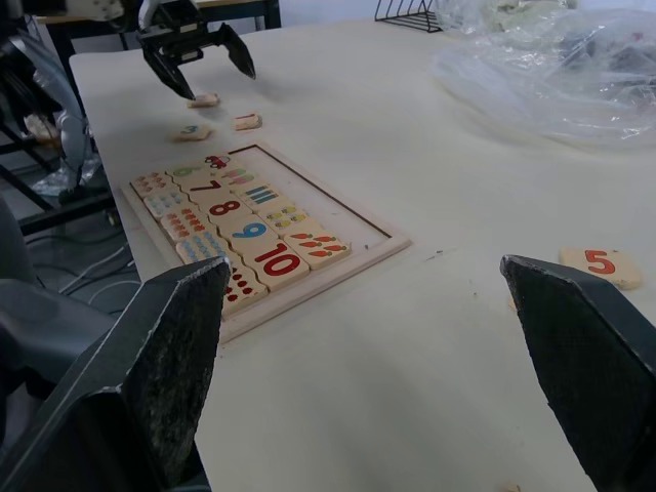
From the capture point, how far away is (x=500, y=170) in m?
0.312

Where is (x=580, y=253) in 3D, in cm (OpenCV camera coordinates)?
(14.7, 0.7, 22.7)

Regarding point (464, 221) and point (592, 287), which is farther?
point (464, 221)

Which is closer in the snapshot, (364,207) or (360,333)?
(360,333)

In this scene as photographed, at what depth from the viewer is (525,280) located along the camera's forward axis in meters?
0.091

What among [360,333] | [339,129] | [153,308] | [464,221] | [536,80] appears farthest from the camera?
[536,80]

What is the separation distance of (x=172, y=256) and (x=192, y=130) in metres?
0.207

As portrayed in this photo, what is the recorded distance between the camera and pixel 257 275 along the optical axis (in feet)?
0.709

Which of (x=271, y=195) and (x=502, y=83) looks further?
(x=502, y=83)

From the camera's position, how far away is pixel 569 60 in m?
0.471

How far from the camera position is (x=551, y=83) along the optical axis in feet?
1.437

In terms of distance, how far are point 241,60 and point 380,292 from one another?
376 millimetres

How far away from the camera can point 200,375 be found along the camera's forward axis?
80mm

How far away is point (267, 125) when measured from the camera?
1.341 ft

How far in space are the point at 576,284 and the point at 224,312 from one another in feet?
0.522

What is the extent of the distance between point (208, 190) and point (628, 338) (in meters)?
0.275

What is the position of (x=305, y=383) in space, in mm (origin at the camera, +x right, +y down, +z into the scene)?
(-9, 61, 171)

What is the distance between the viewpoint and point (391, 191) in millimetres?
294

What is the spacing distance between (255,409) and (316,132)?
286 mm

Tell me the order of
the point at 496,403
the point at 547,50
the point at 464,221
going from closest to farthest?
1. the point at 496,403
2. the point at 464,221
3. the point at 547,50

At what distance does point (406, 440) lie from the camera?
0.490 feet

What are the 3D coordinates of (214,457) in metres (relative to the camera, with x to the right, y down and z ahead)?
(-0.042, 0.081, 0.147)
